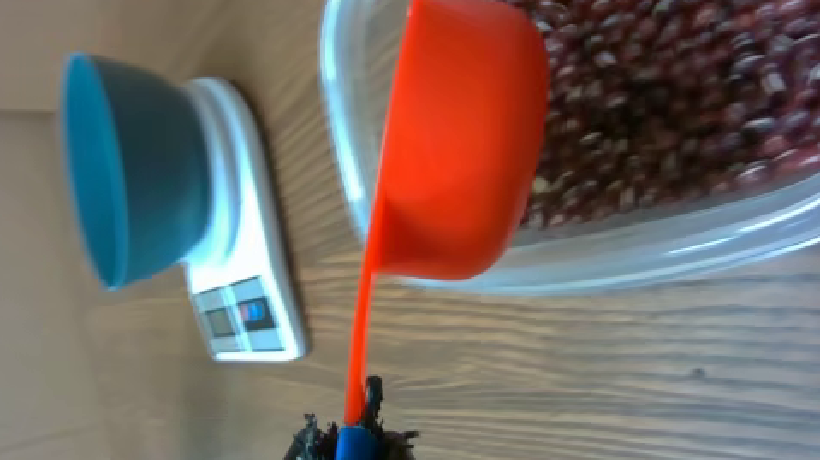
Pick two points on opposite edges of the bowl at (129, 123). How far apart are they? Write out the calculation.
Actual size ≈ 13.7 cm
Edge pixels: (114, 61), (161, 269)
Size in pixels = √((161 − 114)² + (269 − 61)²) = 213 px
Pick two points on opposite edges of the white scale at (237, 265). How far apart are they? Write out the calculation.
Actual size ≈ 21.3 cm
Edge pixels: (195, 79), (257, 360)
Size in pixels = √((257 − 195)² + (360 − 79)²) = 288 px
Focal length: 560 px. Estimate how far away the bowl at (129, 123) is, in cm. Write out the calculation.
Depth = focal length × actual size / size in pixels = 560 × 13.7 / 213 = 36.0 cm
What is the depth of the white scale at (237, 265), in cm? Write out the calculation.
Depth = focal length × actual size / size in pixels = 560 × 21.3 / 288 = 41.4 cm
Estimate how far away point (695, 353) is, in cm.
18.2
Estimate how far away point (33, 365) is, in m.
1.051
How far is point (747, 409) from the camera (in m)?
0.171
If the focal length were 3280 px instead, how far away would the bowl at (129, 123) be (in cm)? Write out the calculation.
Depth = focal length × actual size / size in pixels = 3280 × 13.7 / 213 = 211.0 cm
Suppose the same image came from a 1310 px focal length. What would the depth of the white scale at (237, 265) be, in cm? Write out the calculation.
Depth = focal length × actual size / size in pixels = 1310 × 21.3 / 288 = 96.9 cm
